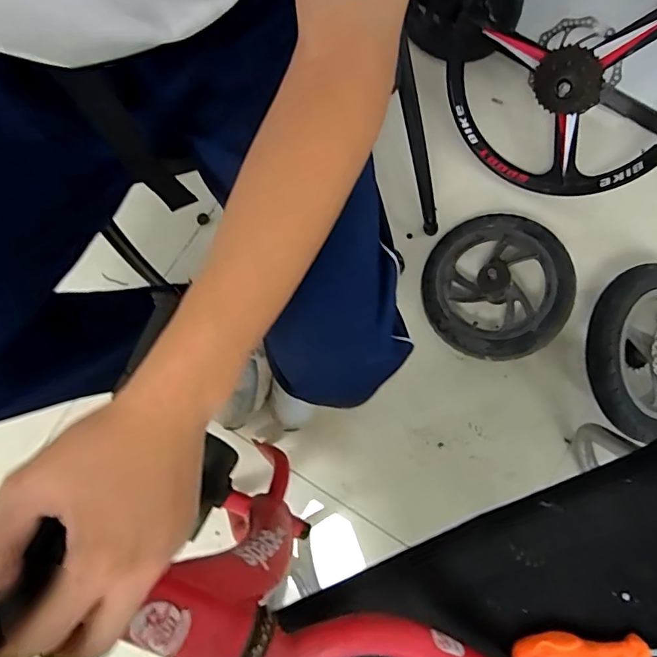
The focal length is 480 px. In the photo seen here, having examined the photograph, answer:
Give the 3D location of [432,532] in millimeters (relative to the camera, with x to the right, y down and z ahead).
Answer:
(181, 344, 823)

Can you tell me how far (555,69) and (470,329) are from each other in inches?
17.33

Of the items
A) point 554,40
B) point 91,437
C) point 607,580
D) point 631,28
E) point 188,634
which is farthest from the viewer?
point 554,40

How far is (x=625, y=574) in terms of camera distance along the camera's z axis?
38.5 centimetres

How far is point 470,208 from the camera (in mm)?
941

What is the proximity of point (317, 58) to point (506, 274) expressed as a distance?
612 mm

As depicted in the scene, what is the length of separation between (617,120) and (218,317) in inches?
39.82

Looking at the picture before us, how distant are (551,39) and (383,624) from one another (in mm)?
891

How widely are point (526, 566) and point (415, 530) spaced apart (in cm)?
45.2

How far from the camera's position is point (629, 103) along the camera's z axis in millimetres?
842

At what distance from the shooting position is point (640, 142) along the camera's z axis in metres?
0.899

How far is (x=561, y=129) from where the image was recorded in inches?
30.59

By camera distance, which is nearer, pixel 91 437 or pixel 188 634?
pixel 91 437

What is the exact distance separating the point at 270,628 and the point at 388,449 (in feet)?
1.763

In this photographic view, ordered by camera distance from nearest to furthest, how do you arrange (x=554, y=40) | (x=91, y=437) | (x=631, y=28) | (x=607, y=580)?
(x=91, y=437)
(x=607, y=580)
(x=631, y=28)
(x=554, y=40)

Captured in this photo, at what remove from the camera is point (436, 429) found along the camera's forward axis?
86.9cm

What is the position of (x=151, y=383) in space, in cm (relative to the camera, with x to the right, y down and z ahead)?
(-9.2, 2.8, 27.6)

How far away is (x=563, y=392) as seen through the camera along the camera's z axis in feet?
2.840

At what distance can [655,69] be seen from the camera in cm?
77.6

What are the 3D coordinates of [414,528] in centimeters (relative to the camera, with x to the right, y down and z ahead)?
(15.2, 33.8, 83.0)

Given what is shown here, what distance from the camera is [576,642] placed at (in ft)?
1.219

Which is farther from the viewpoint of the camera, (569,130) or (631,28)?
(569,130)

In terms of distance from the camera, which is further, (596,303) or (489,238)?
(489,238)
